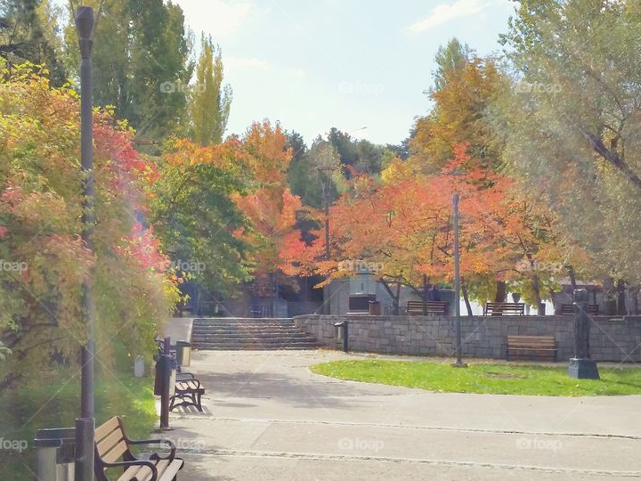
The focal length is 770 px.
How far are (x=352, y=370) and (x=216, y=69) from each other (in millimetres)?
25200

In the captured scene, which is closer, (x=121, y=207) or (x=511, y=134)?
(x=121, y=207)

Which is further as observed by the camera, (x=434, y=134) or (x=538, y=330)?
(x=434, y=134)

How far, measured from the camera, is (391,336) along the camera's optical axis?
2677 cm

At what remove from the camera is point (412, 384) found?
17335mm

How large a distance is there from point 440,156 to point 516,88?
11.4 meters

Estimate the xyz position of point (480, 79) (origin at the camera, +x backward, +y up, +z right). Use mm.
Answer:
(-36720, 7753, 7712)

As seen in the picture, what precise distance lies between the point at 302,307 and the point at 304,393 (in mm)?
30803

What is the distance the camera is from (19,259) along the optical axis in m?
7.50

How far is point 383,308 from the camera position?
41.3 m

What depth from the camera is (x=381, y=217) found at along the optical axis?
28.9 m

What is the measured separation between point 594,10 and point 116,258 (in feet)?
65.5

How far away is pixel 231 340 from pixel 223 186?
390 inches

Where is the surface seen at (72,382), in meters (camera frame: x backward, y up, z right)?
(-15.00, -2.75, -4.80)

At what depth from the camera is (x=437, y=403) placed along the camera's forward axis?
46.7 feet

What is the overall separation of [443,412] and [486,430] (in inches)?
73.8

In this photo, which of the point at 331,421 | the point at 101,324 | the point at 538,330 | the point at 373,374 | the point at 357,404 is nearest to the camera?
the point at 101,324

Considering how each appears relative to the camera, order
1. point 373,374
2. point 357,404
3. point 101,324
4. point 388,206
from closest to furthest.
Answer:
point 101,324, point 357,404, point 373,374, point 388,206

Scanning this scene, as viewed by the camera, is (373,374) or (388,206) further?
(388,206)

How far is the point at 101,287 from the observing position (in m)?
8.25

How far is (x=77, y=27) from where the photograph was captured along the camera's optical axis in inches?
253

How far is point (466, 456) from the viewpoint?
9380mm

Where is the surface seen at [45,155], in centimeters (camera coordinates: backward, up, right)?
(-852, 94, -302)
